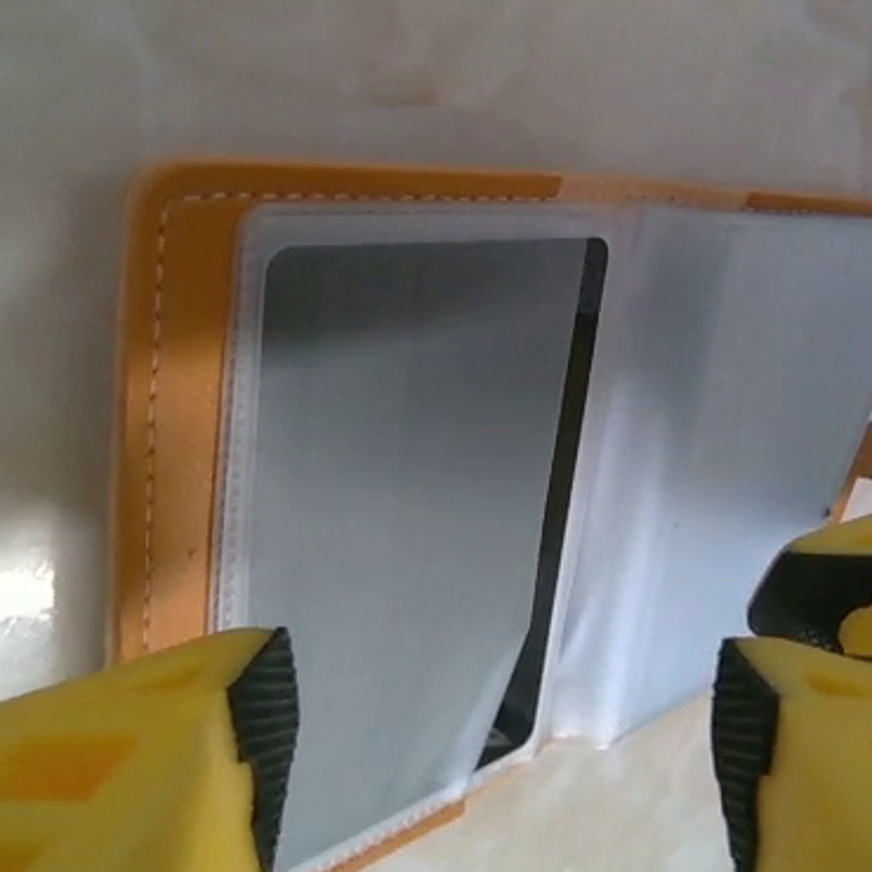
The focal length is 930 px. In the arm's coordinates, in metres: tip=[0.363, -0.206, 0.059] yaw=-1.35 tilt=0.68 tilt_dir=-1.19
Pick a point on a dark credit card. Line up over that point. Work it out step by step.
Dark credit card: pixel (432, 474)
Going straight down, the gripper lands at: (346, 540)
Gap right in the image ≈ 0.013 m
Gap up in the image ≈ 0.005 m
Image right, in the arm's axes = (cos(yaw), sin(yaw)) = (cos(-1.35), sin(-1.35)) = (0.219, -0.976)
Image up, in the arm's axes = (-sin(yaw), cos(yaw)) = (0.976, 0.219)
Move = gap right × image right + gap up × image up = 0.013 × (0.219, -0.976) + 0.005 × (0.976, 0.219) = (0.008, -0.012) m
Target = tip + move = (0.363, -0.206) + (0.008, -0.012) = (0.371, -0.218) m
Length of the move = √(0.008² + (-0.012)²) = 0.014 m
Lined up before the move (within 0.02 m)? 0.014 < 0.02, so yes
